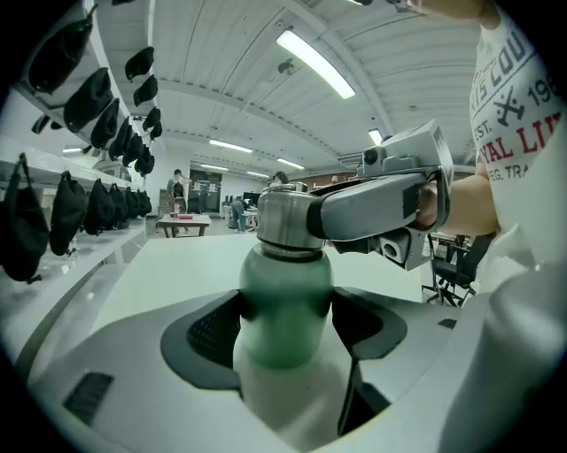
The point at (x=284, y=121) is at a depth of 2.54 meters.
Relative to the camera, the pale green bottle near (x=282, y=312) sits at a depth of 0.08 meters.
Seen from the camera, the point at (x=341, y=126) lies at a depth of 2.45 meters.
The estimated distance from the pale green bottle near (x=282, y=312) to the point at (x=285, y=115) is 3.30 meters.
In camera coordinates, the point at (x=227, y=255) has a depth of 0.33 meters.
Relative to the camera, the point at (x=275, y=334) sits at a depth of 0.09 meters.
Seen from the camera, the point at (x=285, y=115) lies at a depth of 2.36 meters.
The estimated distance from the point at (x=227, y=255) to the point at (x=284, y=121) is 3.27 meters.
